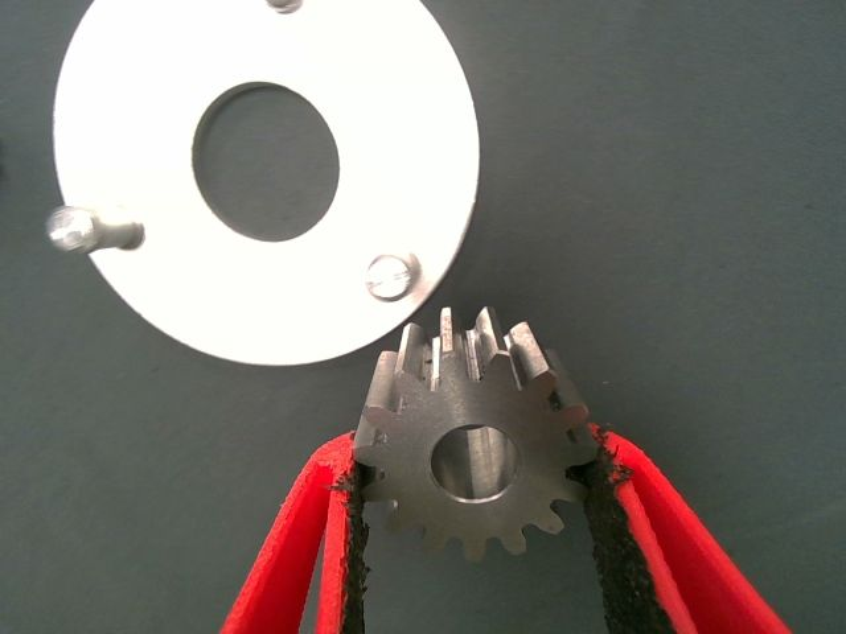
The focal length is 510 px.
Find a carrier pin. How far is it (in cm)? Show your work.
Pixel: (393, 276)
Edges: (378, 299), (399, 257)
Apparent span = sqrt((399 - 378)^2 + (299 - 257)^2) = 47 px
Actual span: about 1.5 cm
Distance from the camera = focal length * actual span / apparent span = 510 * 1.5 / 47 = 16.3 cm
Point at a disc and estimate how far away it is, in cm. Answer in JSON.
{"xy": [160, 283], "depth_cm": 17.1}
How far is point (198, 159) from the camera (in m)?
0.166
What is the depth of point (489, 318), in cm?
9.9
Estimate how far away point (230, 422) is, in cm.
18.9
